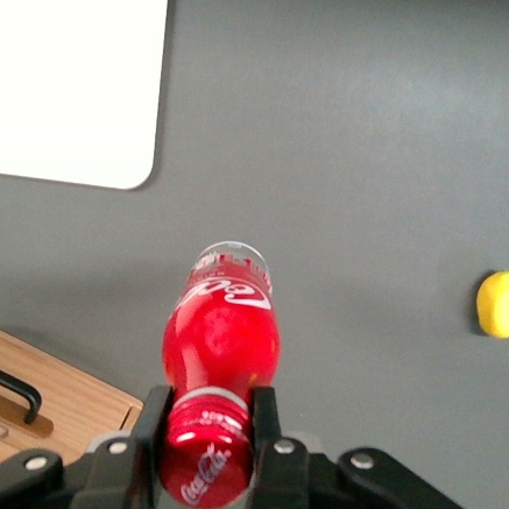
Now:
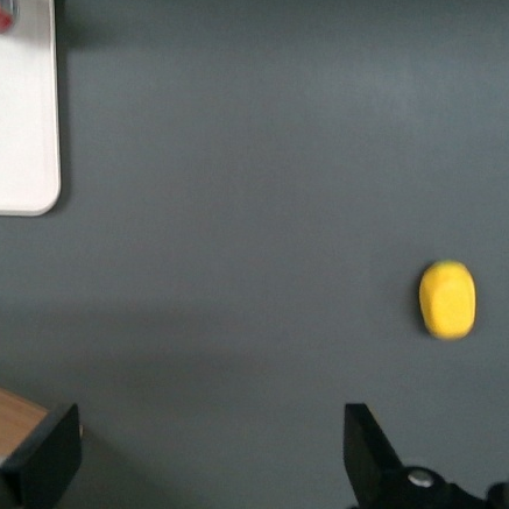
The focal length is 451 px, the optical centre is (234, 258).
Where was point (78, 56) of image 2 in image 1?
[188, 35]
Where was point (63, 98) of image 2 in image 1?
[166, 75]
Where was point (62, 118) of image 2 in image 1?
[162, 95]
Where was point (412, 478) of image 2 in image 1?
on the gripper
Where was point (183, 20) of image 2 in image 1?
[299, 15]
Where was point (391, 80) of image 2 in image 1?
[483, 101]
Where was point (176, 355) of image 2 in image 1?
hidden
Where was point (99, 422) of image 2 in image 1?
hidden
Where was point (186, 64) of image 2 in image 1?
[296, 59]
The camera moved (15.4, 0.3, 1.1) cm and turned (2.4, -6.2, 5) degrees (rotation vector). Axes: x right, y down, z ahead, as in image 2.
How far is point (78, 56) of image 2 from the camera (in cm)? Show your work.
Match in image 1: (188, 35)
Lens distortion: small
With the camera's turn undone = (188, 35) rotated by (-2.4, 6.2, -5) degrees = (219, 62)
Disparity in x = 219 - 78 = 141 px
Pixels from centre = 219 - 234 = -15 px
Depth = (focal length * move right - pixels from centre * move ahead) / disparity = (451 * 15.4 - (-15) * 1.1) / 141 = (6945.4 - (-16.5)) / 141 = 6961.9 / 141 = 49.4 cm
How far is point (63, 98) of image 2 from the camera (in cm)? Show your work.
Match in image 1: (166, 75)
Lens distortion: small
With the camera's turn undone = (166, 75) rotated by (-2.4, 6.2, -5) degrees = (202, 103)
Disparity in x = 202 - 63 = 139 px
Pixels from centre = 202 - 234 = -32 px
Depth = (focal length * move right - pixels from centre * move ahead) / disparity = (451 * 15.4 - (-32) * 1.1) / 139 = (6945.4 - (-35.2)) / 139 = 6980.6 / 139 = 50.2 cm
